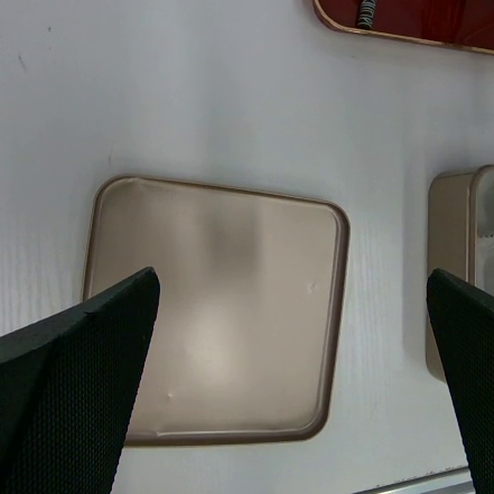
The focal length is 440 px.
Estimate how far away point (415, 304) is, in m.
0.374
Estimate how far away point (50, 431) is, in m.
0.085
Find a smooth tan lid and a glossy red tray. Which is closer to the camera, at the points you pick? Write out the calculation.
Smooth tan lid: pixel (248, 263), depth ≈ 33.0 cm
Glossy red tray: pixel (427, 9), depth ≈ 37.2 cm
Depths: 33.0 < 37.2
Closer to the camera: smooth tan lid
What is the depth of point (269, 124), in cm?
33.4
